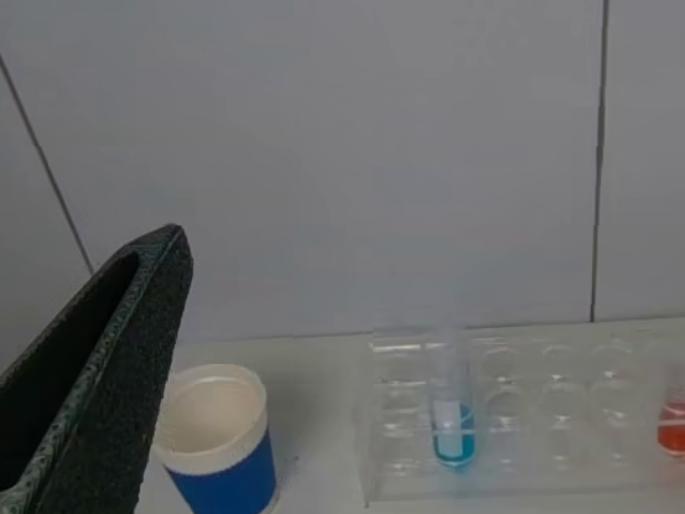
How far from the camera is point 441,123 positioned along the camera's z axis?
0.56 metres

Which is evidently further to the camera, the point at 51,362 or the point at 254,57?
the point at 254,57

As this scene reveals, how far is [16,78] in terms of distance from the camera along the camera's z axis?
58.4cm

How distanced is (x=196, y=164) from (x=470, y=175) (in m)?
0.20

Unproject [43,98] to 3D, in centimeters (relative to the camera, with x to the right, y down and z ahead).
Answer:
(-20.5, -11.1, 59.1)

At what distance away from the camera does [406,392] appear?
1.970ft

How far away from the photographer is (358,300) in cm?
66.7

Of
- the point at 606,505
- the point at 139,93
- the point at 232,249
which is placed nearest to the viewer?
the point at 606,505

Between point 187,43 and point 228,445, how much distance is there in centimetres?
26.2

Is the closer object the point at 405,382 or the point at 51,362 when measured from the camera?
the point at 51,362

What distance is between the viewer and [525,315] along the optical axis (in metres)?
0.65

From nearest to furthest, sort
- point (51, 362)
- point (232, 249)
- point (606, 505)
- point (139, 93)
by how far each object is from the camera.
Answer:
point (51, 362) < point (606, 505) < point (139, 93) < point (232, 249)

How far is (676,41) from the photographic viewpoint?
1.619 feet

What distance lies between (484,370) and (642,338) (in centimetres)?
13.0

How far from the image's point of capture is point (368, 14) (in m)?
0.52

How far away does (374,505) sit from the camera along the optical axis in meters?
0.54

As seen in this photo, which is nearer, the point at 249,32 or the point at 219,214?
the point at 249,32

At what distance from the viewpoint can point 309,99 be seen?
0.56 meters

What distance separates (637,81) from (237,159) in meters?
0.29

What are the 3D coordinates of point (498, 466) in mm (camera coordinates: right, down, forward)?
(109, 145, 541)

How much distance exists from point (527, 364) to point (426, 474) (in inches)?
4.69

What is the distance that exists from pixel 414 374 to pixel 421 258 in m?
0.09

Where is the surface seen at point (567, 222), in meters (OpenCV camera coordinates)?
(0.173, -0.026, 0.591)
